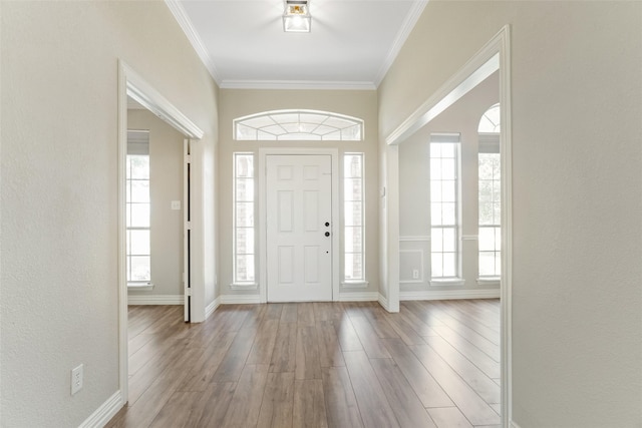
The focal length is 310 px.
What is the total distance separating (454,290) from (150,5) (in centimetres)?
471

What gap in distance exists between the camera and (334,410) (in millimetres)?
1942

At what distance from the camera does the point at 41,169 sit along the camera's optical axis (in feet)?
4.60

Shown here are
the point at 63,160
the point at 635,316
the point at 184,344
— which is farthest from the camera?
the point at 184,344

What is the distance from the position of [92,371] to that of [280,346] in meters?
1.51

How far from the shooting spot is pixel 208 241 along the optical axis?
3832 mm

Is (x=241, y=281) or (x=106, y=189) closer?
(x=106, y=189)

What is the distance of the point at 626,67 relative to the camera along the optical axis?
40.5 inches

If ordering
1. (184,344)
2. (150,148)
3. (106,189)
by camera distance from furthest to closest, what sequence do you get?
(150,148)
(184,344)
(106,189)

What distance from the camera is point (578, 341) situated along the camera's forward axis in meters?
1.23

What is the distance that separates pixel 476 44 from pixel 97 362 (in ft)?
9.48

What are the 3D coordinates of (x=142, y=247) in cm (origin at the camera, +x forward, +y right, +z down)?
(447, -253, 47)

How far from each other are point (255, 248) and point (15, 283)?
3.17 m

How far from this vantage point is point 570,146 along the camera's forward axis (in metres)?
1.26

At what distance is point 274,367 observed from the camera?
2498 millimetres

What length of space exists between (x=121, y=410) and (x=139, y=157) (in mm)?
3511

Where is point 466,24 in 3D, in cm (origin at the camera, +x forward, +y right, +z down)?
(203, 94, -122)

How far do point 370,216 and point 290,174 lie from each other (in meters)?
1.27

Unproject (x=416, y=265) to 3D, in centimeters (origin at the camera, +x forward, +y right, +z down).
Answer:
(455, 138, 74)

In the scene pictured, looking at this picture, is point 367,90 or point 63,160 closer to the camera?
point 63,160

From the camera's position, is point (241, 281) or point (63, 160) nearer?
point (63, 160)

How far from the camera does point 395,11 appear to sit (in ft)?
9.40

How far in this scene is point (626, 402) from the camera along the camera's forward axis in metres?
1.05
